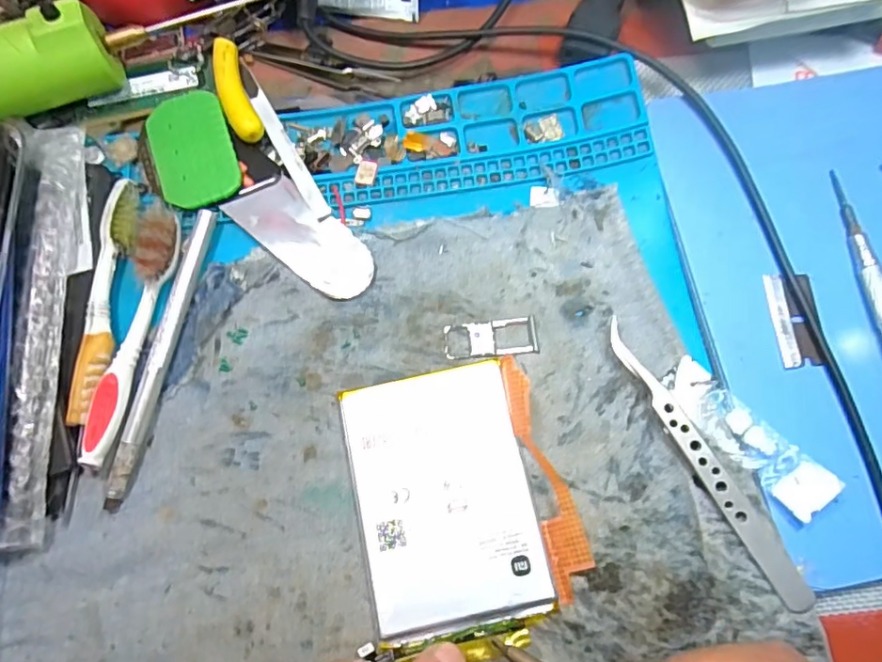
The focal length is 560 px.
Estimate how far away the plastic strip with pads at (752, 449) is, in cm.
20.8
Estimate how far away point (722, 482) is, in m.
0.20
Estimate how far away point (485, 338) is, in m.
0.23
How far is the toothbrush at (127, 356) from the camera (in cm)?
22.4
